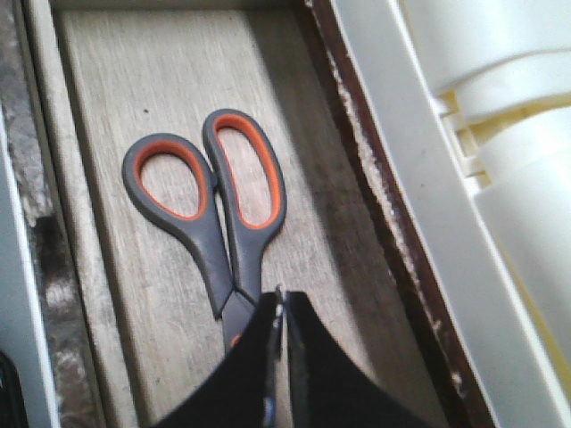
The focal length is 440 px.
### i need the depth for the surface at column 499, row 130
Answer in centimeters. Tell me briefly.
About 13.3 cm from the camera.

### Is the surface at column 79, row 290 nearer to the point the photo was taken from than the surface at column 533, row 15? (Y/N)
N

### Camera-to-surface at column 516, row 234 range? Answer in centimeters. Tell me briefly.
About 12.8 cm from the camera.

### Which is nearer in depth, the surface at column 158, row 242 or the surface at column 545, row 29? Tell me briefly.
The surface at column 545, row 29 is closest.

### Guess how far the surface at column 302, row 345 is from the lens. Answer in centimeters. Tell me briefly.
8.7 cm, roughly.

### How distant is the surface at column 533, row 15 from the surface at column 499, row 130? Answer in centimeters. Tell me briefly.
Around 3.4 cm, point to point.

